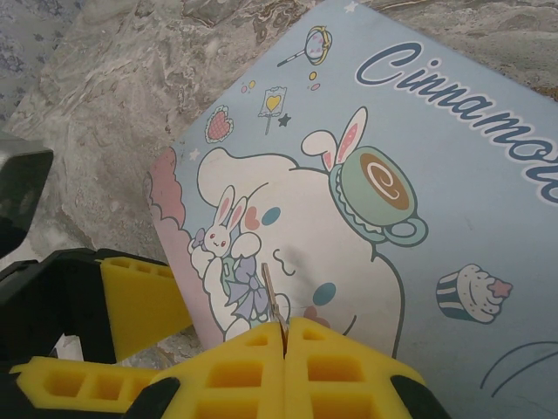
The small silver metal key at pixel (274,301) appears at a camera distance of 11 cm.
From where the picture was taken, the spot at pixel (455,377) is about 8 cm away.
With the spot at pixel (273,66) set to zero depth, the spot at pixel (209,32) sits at 18 cm.
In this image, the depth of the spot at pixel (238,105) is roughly 16 cm.
